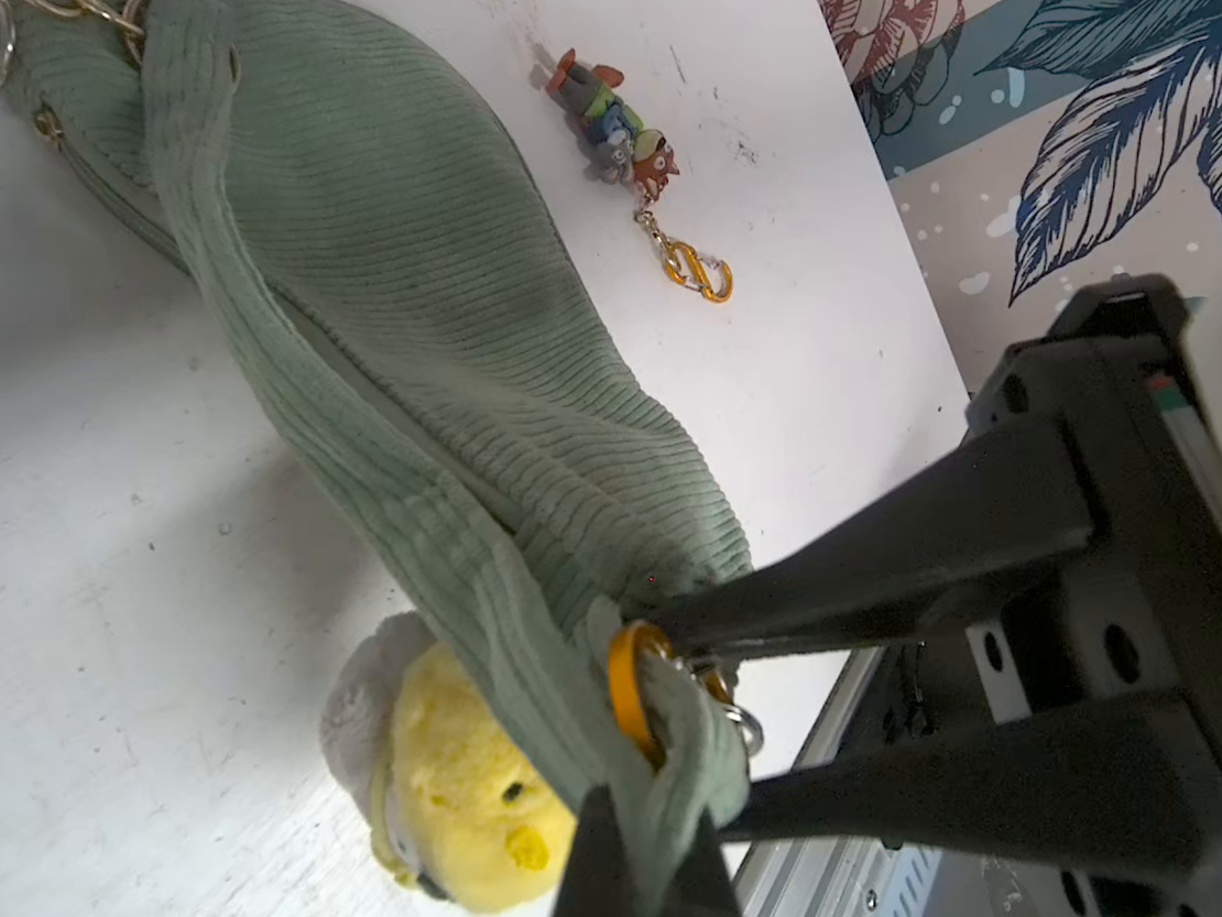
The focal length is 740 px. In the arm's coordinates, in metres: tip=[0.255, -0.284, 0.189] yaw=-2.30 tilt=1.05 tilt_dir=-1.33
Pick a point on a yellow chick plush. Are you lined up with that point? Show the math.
Yellow chick plush: at (479, 814)
Where the gripper would land if lowered straight down: (220, 743)
Offset right in the picture ~ 0.011 m
Offset up in the picture ~ -0.006 m
Picture right, in the arm's axes = (cos(yaw), sin(yaw)) = (cos(-2.30), sin(-2.30)) = (-0.666, -0.746)
Picture up, in the arm's axes = (-sin(yaw), cos(yaw)) = (0.746, -0.666)
Move = offset right * picture right + offset up * picture up = 0.011 * (-0.666, -0.746) + (-0.006) * (0.746, -0.666) = (-0.012, -0.004) m
Goal = tip + move = (0.255, -0.284) + (-0.012, -0.004) = (0.243, -0.288) m
Distance to move = sqrt((-0.012)**2 + (-0.004)**2) = 0.013 m
Lined up (within 0.02 m)? 0.013 < 0.02, so yes
